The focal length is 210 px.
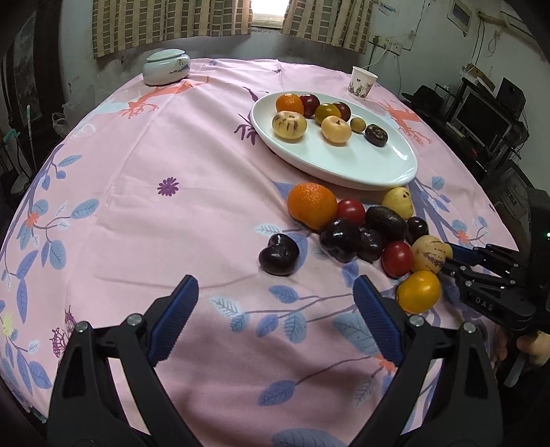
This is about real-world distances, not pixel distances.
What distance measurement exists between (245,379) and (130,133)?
1.150 feet

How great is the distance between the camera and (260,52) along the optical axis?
35.17 inches

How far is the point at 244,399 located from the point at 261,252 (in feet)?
0.35

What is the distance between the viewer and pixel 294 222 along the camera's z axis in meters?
0.20

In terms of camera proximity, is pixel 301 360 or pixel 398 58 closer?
pixel 301 360

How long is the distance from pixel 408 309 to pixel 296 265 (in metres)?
0.10

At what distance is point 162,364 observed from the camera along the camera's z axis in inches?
4.11

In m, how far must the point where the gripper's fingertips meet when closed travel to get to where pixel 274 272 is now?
0.03

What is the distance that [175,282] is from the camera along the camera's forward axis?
0.15 m

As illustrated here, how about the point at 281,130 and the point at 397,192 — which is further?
the point at 281,130

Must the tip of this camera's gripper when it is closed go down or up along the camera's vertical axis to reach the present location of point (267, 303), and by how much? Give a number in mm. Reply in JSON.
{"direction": "down", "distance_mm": 28}

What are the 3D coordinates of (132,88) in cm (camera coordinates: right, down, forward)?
(-37.5, -34.1, 38.2)

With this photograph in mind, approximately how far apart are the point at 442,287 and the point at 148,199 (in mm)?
330

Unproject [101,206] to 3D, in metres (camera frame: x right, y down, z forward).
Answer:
(-0.191, -0.013, 0.174)

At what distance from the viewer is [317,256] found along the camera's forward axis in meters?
0.18

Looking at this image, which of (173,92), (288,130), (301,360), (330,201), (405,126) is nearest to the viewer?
(301,360)

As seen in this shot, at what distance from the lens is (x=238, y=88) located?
0.38 metres

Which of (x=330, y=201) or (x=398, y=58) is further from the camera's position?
(x=398, y=58)

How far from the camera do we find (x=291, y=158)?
21.2 centimetres

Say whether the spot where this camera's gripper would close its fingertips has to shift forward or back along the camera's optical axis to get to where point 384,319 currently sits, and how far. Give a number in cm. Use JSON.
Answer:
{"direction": "back", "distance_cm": 5.7}

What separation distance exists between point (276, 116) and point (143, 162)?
0.592ft

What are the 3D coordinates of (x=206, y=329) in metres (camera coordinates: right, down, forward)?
(-0.048, 0.078, 0.128)

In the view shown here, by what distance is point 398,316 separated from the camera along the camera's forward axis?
0.07m

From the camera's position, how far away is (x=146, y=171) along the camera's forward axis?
0.21m

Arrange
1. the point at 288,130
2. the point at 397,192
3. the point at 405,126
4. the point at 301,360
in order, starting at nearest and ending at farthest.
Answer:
the point at 301,360 < the point at 397,192 < the point at 288,130 < the point at 405,126

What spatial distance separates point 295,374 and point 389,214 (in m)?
0.16

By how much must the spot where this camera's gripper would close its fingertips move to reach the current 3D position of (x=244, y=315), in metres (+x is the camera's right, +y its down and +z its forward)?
(-0.021, 0.035, 0.009)
